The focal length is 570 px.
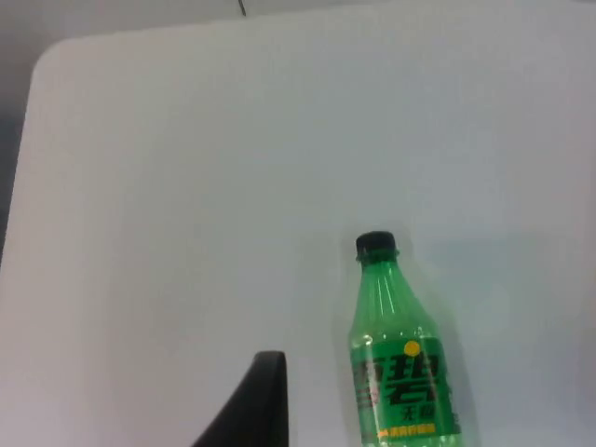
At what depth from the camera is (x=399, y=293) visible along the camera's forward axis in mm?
391

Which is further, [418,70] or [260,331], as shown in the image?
[418,70]

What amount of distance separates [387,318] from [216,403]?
5.68 inches

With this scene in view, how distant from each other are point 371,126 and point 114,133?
0.232 m

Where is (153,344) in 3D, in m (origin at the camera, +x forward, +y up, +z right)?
(0.442, -0.085, -0.114)

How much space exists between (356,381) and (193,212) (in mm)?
201

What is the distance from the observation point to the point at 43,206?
501mm

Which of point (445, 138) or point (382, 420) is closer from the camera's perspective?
point (382, 420)

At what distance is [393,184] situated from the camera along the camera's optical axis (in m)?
0.468

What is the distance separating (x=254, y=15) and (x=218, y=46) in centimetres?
4.6

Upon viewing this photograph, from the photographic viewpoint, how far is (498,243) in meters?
0.438

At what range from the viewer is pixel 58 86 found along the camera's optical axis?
552 mm

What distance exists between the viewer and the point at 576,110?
1.557 feet

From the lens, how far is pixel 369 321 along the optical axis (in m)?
0.382

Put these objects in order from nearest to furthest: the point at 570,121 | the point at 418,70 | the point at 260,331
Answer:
the point at 260,331
the point at 570,121
the point at 418,70

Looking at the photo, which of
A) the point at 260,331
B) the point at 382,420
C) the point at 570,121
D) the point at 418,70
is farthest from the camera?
the point at 418,70

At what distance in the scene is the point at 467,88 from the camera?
0.496 meters

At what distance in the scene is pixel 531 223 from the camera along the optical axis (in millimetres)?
441

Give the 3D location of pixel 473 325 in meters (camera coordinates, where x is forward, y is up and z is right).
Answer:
(0.417, -0.067, 0.125)

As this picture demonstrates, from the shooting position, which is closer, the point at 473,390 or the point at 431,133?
the point at 473,390

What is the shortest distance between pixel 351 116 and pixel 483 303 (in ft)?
0.636

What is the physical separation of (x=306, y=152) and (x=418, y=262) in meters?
0.136

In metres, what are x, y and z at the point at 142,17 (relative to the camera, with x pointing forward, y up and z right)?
(0.543, 0.204, -0.150)
